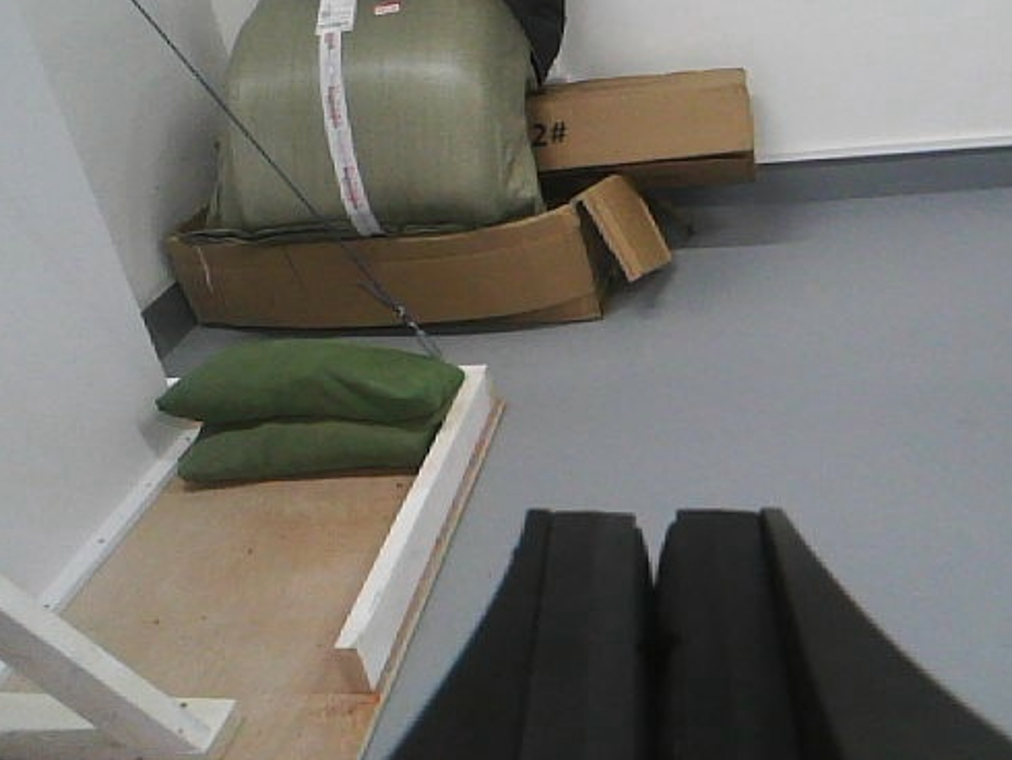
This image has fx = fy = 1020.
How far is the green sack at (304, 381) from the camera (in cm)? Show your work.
Actual size ≈ 45.2 cm
Edges: (178, 381), (461, 381)
Size in pixels = 461 − 178 = 283 px
Depth = focal length × actual size / size in pixels = 1020 × 45.2 / 283 = 162.9 cm
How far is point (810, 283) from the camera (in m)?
2.097
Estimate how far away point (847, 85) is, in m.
2.330
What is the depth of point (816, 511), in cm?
147.9
